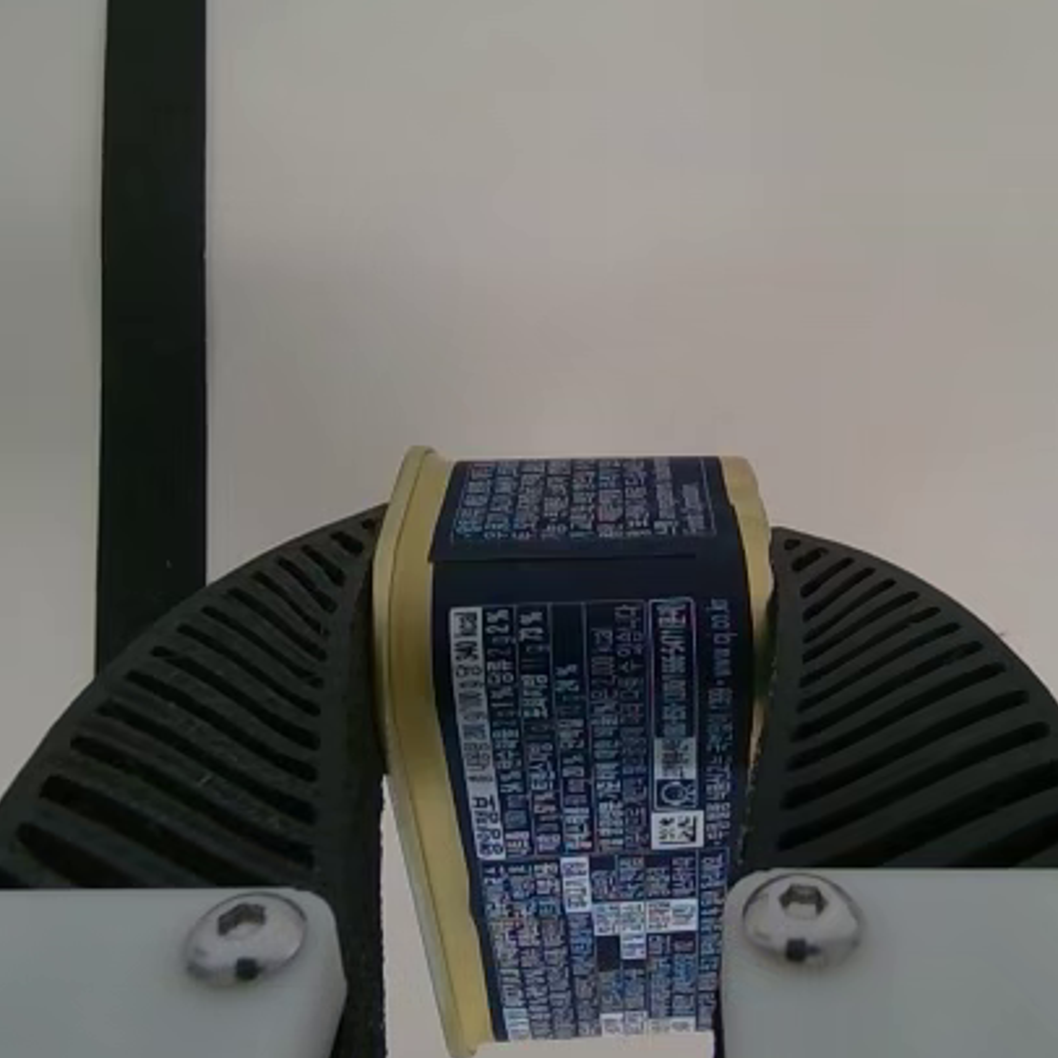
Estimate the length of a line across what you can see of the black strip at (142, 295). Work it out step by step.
True size ≈ 2.3 cm
Opposite edges: (102, 295), (201, 295)
Apparent size = 201 - 102 = 99 px
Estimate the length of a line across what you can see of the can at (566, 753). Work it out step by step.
True size ≈ 7.6 cm
Opposite edges: (559, 1038), (575, 460)
Apparent size = sqrt((575 - 559)^2 + (1038 - 460)^2) = 578 px
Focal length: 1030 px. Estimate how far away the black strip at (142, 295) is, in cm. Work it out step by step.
Depth = focal length * true size / apparent size = 1030 * 2.3 / 99 = 23.9 cm
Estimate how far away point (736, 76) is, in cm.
31.7
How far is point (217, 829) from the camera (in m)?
0.08
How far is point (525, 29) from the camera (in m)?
0.30
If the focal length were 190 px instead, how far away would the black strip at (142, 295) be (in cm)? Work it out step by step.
Depth = focal length * true size / apparent size = 190 * 2.3 / 99 = 4.4 cm
